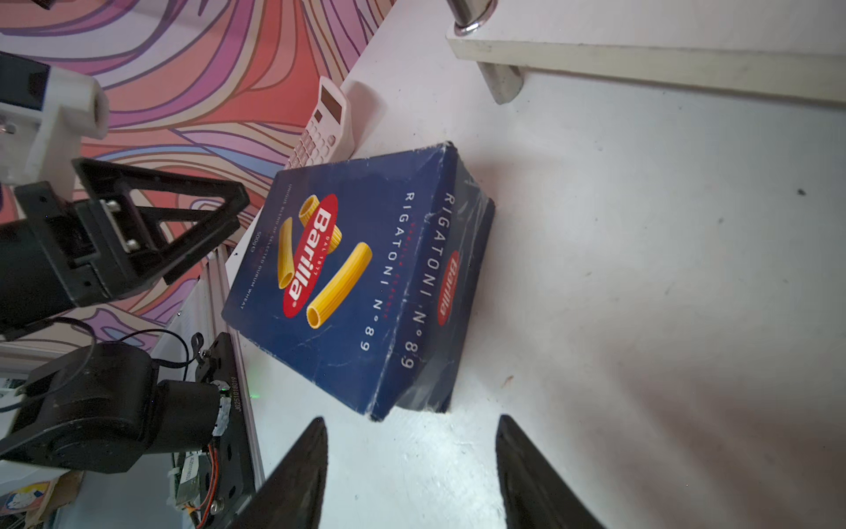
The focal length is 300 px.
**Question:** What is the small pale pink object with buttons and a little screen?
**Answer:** It looks like a calculator.

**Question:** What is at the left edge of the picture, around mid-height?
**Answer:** It is a black robot gripper on another robot arm.

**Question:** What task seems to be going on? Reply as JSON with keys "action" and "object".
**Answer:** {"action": "picking up or moving with a robot gripper", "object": "Barilla pasta box"}

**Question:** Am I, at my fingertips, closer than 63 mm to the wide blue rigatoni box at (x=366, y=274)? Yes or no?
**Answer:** No.

